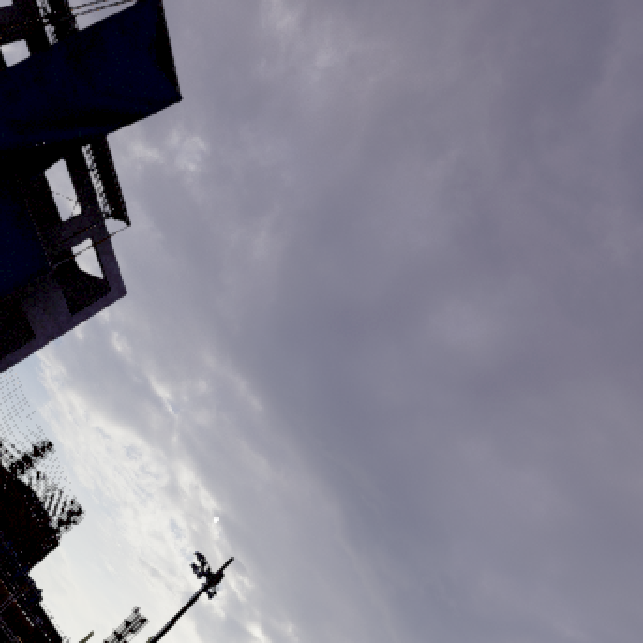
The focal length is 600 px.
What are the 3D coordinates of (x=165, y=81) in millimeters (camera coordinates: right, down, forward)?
(-6332, -9553, 23097)

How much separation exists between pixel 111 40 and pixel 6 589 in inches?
843

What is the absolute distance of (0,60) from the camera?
23064 millimetres

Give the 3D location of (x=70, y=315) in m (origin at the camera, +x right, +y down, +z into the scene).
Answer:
(-11.19, -0.28, 25.20)

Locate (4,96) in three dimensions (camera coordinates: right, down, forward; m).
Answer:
(-10.21, -7.21, 17.97)

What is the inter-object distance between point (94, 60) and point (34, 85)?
8.27 ft

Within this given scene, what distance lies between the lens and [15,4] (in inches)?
760

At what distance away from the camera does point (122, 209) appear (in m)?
23.7

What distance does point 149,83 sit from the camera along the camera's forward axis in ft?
73.7

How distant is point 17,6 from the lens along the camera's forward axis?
19367 millimetres

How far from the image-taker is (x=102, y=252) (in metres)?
25.5

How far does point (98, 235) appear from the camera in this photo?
25.0 metres

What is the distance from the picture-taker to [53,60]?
19.0 meters

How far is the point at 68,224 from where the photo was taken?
23.7 meters
